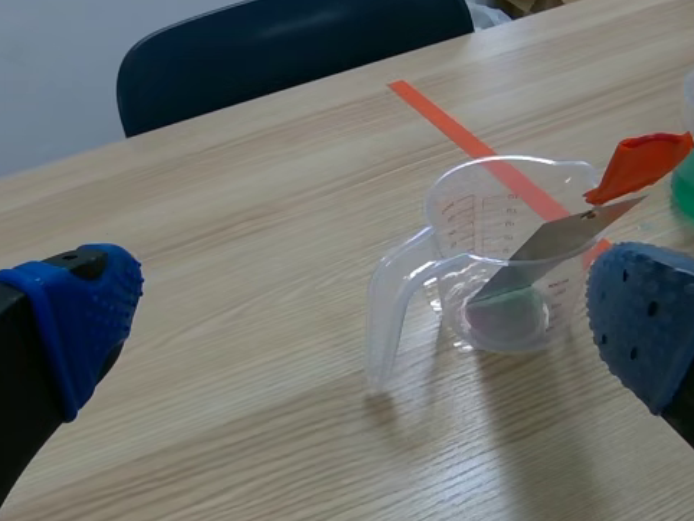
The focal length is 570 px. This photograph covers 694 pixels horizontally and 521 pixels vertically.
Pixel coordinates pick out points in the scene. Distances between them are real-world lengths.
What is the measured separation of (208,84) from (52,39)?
38.5 cm

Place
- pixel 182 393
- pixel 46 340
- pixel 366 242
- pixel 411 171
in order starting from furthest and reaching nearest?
pixel 411 171
pixel 366 242
pixel 182 393
pixel 46 340

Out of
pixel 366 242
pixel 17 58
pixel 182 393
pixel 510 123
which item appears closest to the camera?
pixel 182 393

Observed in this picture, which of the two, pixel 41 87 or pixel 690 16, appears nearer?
pixel 690 16

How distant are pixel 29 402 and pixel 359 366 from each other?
270 mm

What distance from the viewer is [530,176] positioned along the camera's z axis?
1.080 feet

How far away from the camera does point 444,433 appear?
1.006 feet

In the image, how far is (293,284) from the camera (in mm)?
404

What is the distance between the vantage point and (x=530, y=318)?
320 mm

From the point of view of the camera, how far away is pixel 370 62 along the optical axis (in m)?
0.701

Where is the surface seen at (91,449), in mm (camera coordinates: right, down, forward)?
(-149, 110, 323)

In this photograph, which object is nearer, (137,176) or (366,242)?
(366,242)

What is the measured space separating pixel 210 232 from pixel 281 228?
5.9 centimetres

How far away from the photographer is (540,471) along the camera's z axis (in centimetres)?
28.6

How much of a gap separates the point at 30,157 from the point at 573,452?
2.714 feet

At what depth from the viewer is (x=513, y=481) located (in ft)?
0.932

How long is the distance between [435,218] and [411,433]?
119 millimetres

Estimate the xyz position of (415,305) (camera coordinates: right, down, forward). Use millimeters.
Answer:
(44, 29, 371)

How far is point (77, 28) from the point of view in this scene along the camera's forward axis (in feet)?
2.911

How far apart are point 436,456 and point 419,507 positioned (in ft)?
0.093

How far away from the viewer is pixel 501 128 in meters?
0.519

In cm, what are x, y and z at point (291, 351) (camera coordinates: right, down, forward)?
(-3.5, 5.8, 36.0)

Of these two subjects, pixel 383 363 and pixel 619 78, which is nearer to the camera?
pixel 383 363
